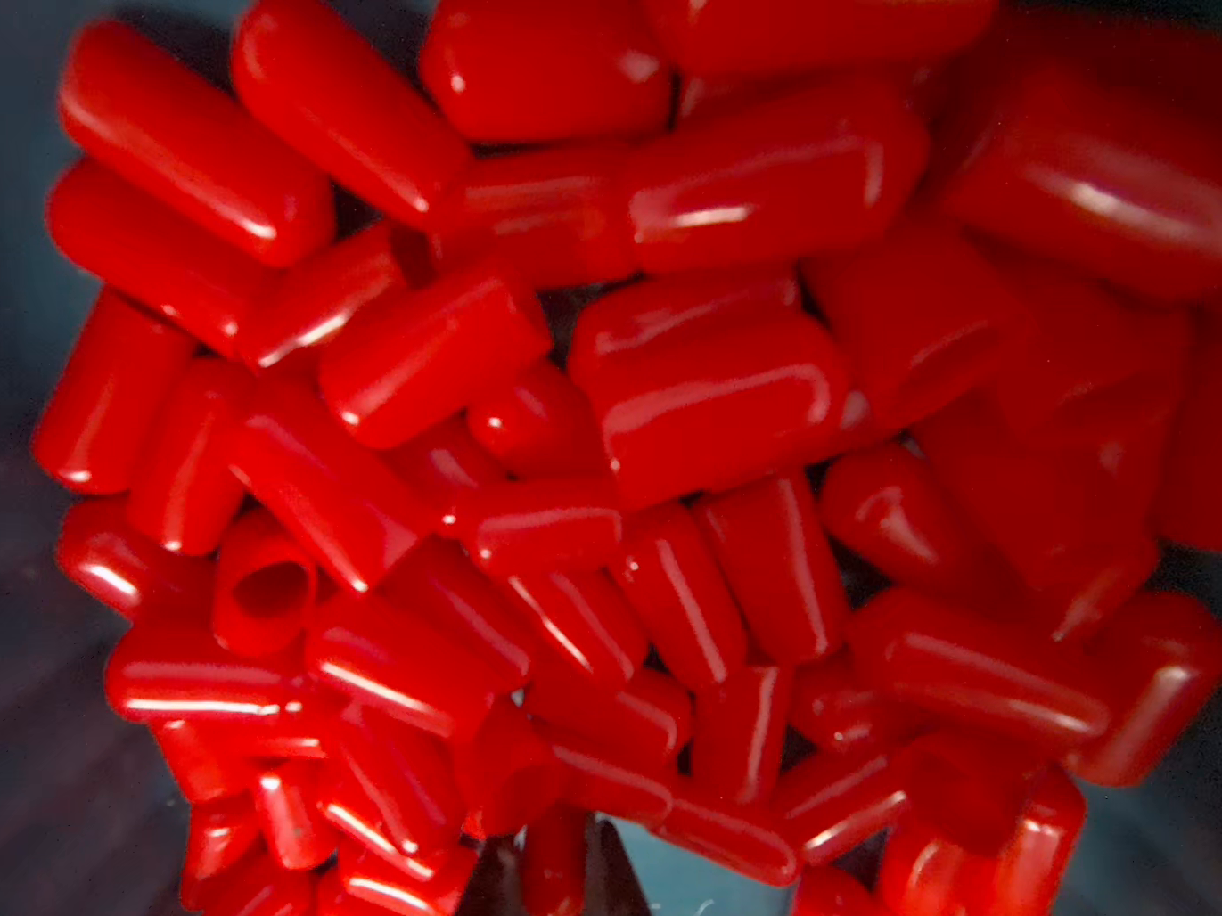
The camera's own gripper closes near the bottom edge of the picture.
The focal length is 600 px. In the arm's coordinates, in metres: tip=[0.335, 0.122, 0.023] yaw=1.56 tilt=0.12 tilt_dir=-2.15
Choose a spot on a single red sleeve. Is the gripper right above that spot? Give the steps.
Single red sleeve: at (552, 879)
Spot straight below the gripper: (548, 862)
Offset right in the image ≈ 0.001 m
Offset up in the image ≈ 0.003 m
Image right, in the arm's axes = (cos(yaw), sin(yaw)) = (cos(1.56), sin(1.56)) = (0.011, 1.000)
Image up, in the arm's axes = (-sin(yaw), cos(yaw)) = (-1.000, 0.011)
Move = offset right · image right + offset up · image up = 0.001 · (0.011, 1.000) + 0.003 · (-1.000, 0.011) = (-0.003, 0.001) m
New position = tip + move = (0.335, 0.122) + (-0.003, 0.001) = (0.332, 0.123) m
Length of the move = √((-0.003)² + 0.001²) = 0.003 m
Lined up (within 0.02 m)? 0.003 < 0.02, so yes
